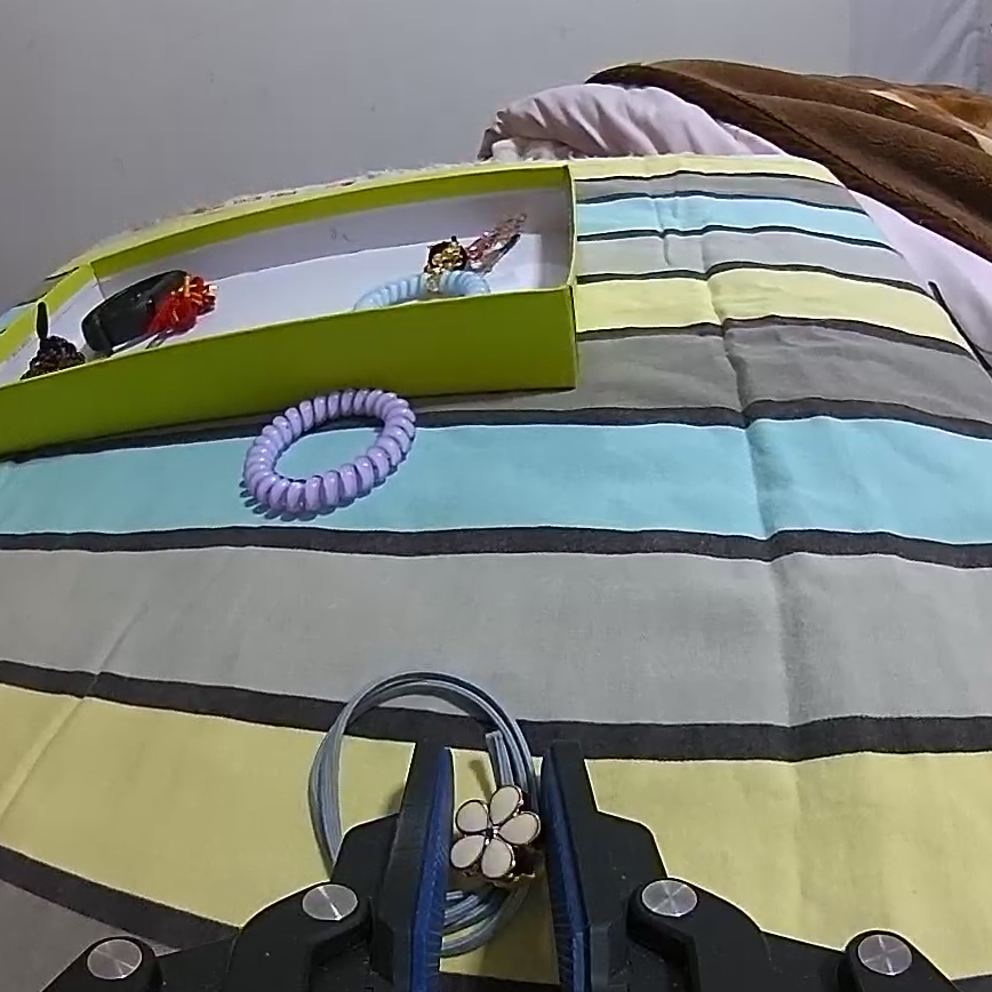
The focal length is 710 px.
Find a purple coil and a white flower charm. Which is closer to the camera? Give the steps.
Purple coil: at (333, 489), depth ≈ 18.3 cm
White flower charm: at (497, 834), depth ≈ 11.0 cm
Compare the depths: 11.0 < 18.3
Closer: white flower charm
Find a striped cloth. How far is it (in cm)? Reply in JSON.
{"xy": [783, 561], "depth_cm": 15.0}
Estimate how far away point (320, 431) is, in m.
0.211
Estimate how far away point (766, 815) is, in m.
0.114
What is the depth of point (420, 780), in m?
0.106
